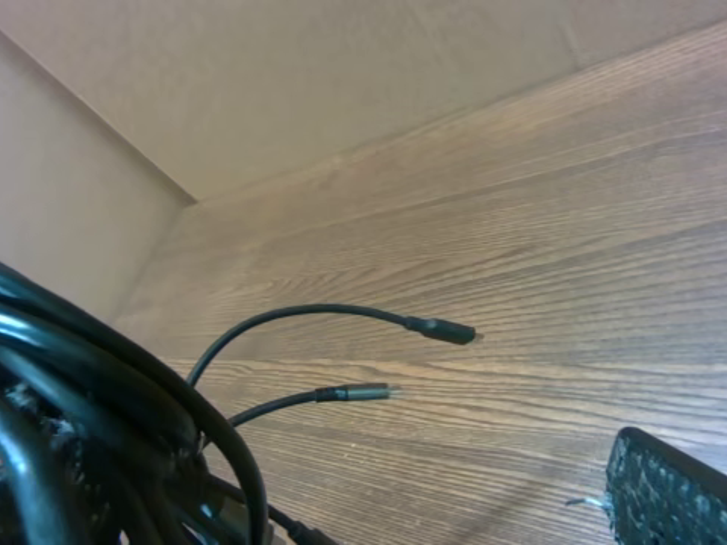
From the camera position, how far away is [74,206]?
3.180 ft

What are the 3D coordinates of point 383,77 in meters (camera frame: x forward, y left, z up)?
(0.666, -0.028, 0.265)

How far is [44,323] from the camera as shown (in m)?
0.083

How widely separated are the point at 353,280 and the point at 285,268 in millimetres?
147

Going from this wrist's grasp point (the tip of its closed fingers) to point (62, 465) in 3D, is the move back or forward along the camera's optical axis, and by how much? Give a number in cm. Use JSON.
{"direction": "back", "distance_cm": 2.1}

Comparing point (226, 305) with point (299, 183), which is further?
point (299, 183)

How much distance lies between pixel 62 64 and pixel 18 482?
1016mm

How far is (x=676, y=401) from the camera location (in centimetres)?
31.3

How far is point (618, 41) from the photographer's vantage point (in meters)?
0.527

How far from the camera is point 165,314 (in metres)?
0.847

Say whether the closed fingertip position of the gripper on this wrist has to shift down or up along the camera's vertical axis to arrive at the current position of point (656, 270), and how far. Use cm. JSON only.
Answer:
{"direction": "up", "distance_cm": 3.6}

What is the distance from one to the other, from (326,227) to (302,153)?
0.685 ft

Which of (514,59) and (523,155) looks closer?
(523,155)

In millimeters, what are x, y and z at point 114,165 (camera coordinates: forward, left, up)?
(1027, 519, 223)

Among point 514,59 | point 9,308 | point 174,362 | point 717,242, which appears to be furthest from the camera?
point 174,362

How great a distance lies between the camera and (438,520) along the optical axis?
1.190 feet

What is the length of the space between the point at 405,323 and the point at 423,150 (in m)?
0.283

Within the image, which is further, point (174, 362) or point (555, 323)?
point (174, 362)

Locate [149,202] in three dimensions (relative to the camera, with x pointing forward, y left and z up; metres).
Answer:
(1.073, 0.466, 0.154)

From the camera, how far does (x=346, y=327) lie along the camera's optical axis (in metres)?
0.548

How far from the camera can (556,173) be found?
0.492 metres

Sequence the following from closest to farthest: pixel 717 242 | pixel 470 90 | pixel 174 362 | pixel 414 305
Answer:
1. pixel 717 242
2. pixel 414 305
3. pixel 470 90
4. pixel 174 362

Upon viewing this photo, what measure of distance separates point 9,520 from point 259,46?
2.379 ft

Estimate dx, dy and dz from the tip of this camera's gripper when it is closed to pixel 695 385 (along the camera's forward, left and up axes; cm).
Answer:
(21.6, -21.4, -3.9)

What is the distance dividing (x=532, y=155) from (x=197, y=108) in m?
0.582

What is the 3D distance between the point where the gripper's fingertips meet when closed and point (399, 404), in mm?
362

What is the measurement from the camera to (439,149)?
0.641 m
